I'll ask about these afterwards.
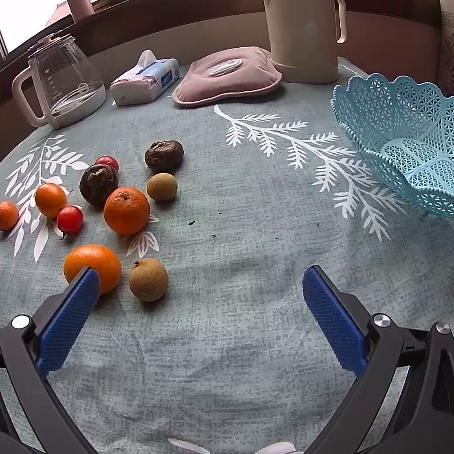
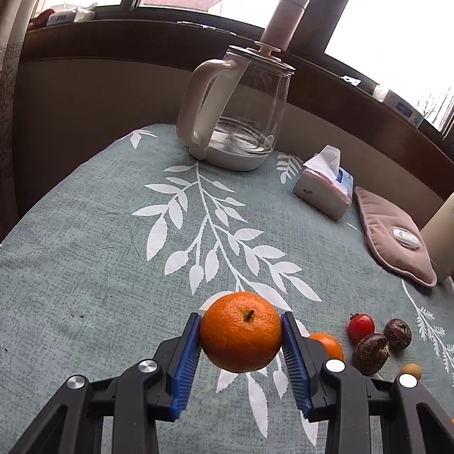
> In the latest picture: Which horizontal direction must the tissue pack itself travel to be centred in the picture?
left
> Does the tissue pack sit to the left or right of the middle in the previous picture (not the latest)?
left
